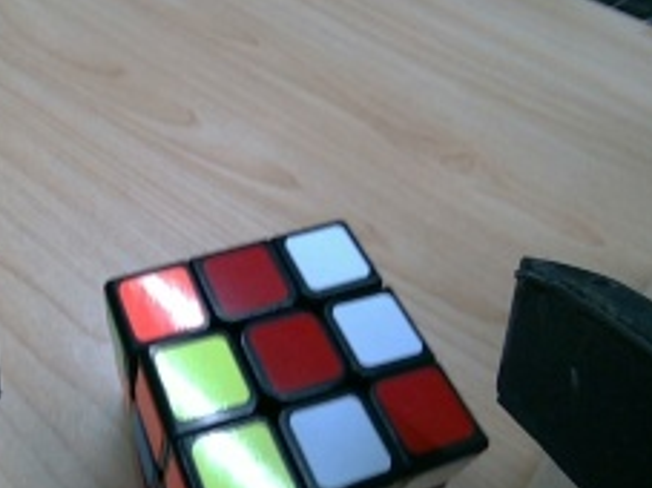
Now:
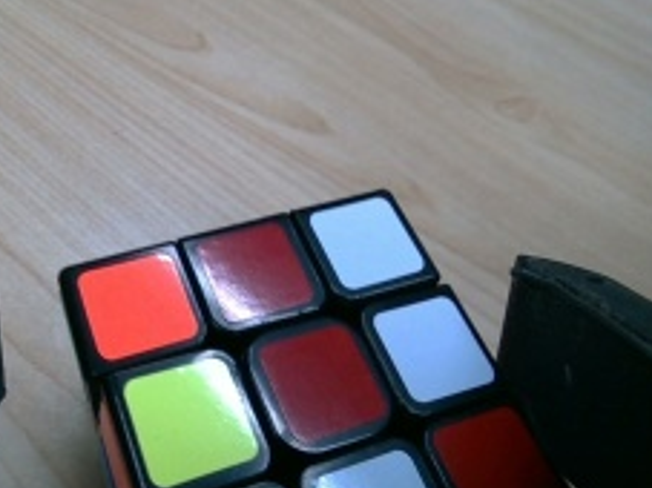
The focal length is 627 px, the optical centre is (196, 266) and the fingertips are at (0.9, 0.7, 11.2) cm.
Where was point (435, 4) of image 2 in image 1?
[389, 80]
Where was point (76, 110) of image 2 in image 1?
[89, 176]
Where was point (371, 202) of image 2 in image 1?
[331, 230]
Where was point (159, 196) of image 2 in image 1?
[158, 241]
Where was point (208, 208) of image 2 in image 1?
[198, 250]
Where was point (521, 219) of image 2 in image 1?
[463, 252]
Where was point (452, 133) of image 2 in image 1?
[403, 184]
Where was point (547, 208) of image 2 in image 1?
[485, 242]
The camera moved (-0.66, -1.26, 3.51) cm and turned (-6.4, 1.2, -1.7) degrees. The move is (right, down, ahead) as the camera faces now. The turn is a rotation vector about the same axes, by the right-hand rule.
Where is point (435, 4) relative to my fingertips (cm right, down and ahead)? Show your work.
Same point in image 1: (389, 80)
Lens distortion: small
Without the rotation = (389, 80) rotated by (6.4, -1.2, 1.7) degrees = (389, 8)
Parallax in x = 389 - 435 = -46 px
Pixels from centre = 389 - 196 = 193 px
Depth = (focal length · move right - pixels from centre · move ahead) / parallax = (627 · (-0.66) - 193 · 3.51) / (-46) = (-413.82 - 677.43) / (-46) = -1091.25 / (-46) = 23.7 cm
Right of the camera = (x - centre x) · depth / focal length = (435 - 196) · 23.7 / 627 = 9.0 cm
Down from the camera = (y - centre y) · depth / focal length = (4 - 266) · 23.7 / 627 = -9.9 cm
Offset = (right, down, depth) - fingertips = (9.0, -9.9, 23.7) - (0.9, 0.7, 11.2) = (8.1, -10.6, 12.5) cm
Would closing now pinch that exact spot? no
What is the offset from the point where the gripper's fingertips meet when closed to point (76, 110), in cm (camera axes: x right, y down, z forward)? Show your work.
Same point in image 1: (89, 176)
Lens distortion: small, but the shift is too small to rely on once the turn is undone
Depth ≈ 18.4 cm
Right of the camera = (x - centre x) · depth / focal length = (76 - 196) · 18.4 / 627 = -3.5 cm
Down from the camera = (y - centre y) · depth / focal length = (110 - 266) · 18.4 / 627 = -4.6 cm
Offset = (right, down, depth) - fingertips = (-3.5, -4.6, 18.4) - (0.9, 0.7, 11.2) = (-4.4, -5.3, 7.2) cm
Would closing now pinch that exact spot? no
